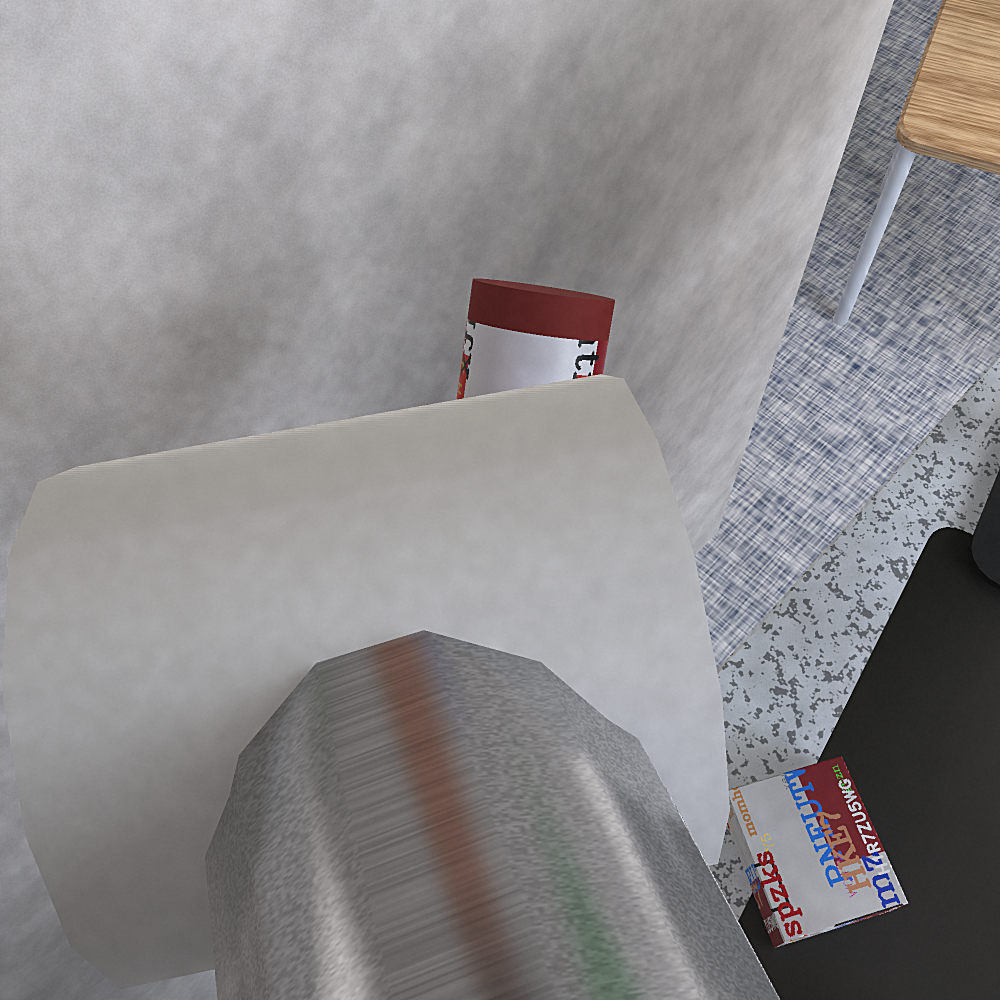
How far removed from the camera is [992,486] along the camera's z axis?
71.7cm

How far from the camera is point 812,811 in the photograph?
0.59 m

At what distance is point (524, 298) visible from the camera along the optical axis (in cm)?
36.6

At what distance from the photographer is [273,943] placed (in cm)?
14.1

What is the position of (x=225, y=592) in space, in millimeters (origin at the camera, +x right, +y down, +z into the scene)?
(-47, 16, 174)

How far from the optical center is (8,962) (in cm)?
75.8

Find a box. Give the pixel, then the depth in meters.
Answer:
(811, 852), 0.575 meters

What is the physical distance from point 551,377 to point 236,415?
24.9cm

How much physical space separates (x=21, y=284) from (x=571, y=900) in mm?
364

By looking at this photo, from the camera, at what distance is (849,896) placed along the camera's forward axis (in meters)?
0.56

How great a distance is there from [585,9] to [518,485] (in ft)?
1.56

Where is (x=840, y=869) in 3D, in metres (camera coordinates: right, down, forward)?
(0.191, 0.207, 0.570)

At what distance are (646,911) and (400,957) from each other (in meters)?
0.03

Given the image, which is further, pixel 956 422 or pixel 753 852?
pixel 956 422

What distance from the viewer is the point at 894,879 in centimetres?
56.7

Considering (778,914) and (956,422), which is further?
(956,422)

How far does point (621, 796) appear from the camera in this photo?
154 mm

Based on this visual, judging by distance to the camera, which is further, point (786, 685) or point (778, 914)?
point (786, 685)
